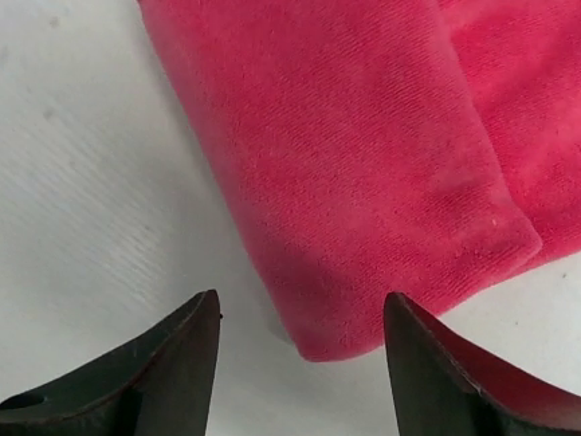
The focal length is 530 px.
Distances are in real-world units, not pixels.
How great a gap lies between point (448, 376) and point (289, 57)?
0.411ft

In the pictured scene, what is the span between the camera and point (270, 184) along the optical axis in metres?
0.180

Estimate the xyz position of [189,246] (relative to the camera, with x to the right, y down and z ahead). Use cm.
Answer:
(-3.9, 1.1, 20.8)

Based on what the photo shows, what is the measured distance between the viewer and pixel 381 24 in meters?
0.177

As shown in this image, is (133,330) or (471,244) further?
(133,330)

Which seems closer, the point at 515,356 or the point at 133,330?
the point at 133,330

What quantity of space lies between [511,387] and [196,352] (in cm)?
6.8

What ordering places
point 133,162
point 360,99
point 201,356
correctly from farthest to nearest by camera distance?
point 133,162, point 360,99, point 201,356

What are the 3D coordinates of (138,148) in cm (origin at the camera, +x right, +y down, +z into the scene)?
(-5.7, -2.6, 20.1)

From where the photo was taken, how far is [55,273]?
0.669ft

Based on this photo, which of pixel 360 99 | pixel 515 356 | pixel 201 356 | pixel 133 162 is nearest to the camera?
pixel 201 356

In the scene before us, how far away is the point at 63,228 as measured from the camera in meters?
0.202

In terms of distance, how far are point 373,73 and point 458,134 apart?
3.6 centimetres

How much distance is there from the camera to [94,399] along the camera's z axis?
7.4 centimetres

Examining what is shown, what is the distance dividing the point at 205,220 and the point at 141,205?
0.082 ft

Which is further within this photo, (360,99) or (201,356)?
(360,99)

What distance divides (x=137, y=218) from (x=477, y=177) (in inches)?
4.97

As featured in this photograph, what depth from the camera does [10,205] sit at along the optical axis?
0.651ft

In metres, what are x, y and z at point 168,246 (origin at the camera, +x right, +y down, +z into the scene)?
(-0.048, 0.011, 0.207)

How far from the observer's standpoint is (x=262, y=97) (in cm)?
17.8

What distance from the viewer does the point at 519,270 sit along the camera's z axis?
20.1cm

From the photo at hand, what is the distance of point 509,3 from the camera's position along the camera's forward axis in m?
0.192
